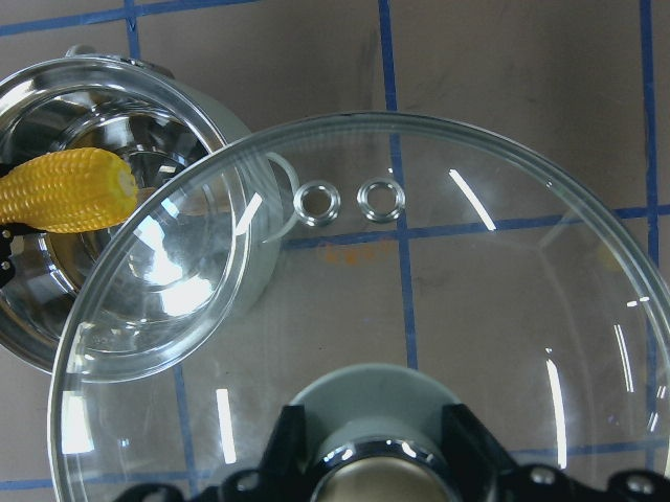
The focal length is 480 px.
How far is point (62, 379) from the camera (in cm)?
18.3
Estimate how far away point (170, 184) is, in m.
0.188
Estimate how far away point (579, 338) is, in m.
0.404
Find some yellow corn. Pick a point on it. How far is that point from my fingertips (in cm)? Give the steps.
Where the fingertips would meet: at (374, 429), depth ≈ 16.0 cm
Yellow corn: at (80, 188), depth ≈ 33.1 cm
Ahead = object depth - fingertip depth = 33.1 - 16.0 = 17.1 cm
Right of the fingertips ≈ -19.0 cm
Down from the fingertips ≈ -10.1 cm
Total distance = √(ahead² + right² + down²) = √(17.1² + (-19.0)² + (-10.1)²) = 27.5 cm
